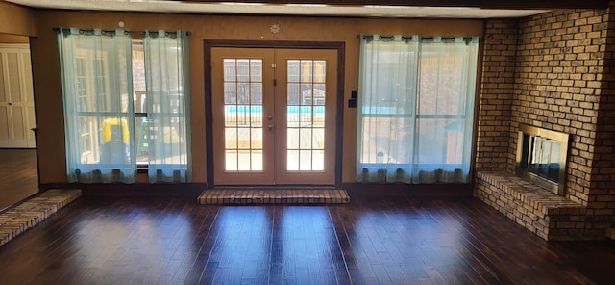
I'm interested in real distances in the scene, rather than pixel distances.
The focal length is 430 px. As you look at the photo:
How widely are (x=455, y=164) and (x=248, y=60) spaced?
3.00 m

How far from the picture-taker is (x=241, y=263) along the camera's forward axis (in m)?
3.59

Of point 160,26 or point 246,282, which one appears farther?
point 160,26

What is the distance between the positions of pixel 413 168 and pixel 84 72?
4282 mm

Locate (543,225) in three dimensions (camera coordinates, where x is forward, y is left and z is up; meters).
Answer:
(4.21, -2.34, -0.82)

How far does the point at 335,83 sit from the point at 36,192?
4009 millimetres

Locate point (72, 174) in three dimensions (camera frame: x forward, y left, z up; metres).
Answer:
(5.41, 2.98, -0.41)

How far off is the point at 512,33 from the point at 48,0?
5.36m

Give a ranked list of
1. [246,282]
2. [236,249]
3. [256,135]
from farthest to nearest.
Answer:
[256,135] > [236,249] > [246,282]

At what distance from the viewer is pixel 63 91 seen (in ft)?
16.9

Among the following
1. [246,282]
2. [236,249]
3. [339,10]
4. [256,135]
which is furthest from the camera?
[256,135]

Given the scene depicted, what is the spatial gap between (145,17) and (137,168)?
190 cm

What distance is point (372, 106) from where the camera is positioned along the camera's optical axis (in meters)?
5.39

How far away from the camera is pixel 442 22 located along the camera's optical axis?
5.31 metres

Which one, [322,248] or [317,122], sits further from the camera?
[317,122]

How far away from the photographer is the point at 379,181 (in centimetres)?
560

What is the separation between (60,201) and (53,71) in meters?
1.59

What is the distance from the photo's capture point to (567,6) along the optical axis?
391cm

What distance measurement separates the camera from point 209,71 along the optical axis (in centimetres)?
535

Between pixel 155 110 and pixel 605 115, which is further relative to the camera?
pixel 155 110

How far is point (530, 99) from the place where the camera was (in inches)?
199

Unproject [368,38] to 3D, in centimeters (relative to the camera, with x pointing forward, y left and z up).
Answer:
(523, -75, 127)

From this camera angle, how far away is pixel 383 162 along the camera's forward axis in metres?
5.54
